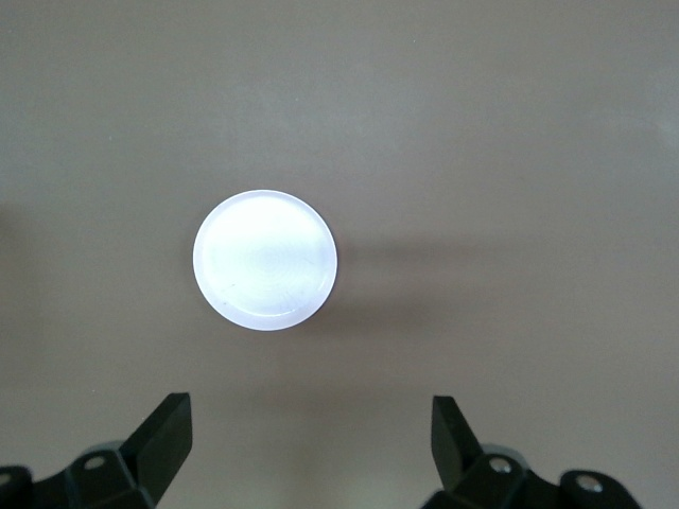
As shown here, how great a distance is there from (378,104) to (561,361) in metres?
0.433

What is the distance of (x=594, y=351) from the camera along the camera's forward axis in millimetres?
573

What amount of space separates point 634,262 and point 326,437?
1.617ft

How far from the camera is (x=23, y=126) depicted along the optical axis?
509 mm

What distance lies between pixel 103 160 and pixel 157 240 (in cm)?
11.9

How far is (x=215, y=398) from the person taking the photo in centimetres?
57.8

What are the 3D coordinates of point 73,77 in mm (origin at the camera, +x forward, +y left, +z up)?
(500, 330, 220)

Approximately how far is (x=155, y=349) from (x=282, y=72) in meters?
0.405

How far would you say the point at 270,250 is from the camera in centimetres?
54.1

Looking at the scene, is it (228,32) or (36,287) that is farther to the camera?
(36,287)

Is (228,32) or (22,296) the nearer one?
(228,32)

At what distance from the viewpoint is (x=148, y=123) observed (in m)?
0.511

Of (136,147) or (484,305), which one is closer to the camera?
(136,147)

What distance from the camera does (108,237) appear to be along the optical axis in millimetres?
536

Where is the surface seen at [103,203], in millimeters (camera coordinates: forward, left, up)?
(528, 309, 69)

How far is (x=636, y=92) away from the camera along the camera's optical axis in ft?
1.689

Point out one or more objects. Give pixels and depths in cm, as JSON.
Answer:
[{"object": "round plate", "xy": [265, 260], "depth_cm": 54.3}]

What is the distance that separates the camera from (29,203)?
0.526 m
